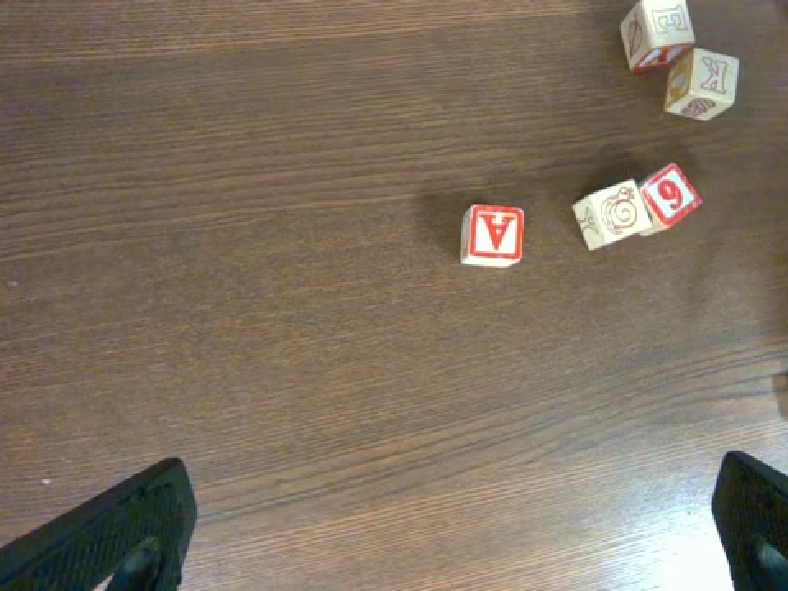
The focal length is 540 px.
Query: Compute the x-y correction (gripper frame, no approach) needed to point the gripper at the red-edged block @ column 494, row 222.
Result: 0.8 inches right, 0.8 inches down
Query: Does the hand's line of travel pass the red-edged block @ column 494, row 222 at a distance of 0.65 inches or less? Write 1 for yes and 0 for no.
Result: 0
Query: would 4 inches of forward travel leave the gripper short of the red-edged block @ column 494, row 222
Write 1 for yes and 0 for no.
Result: 1
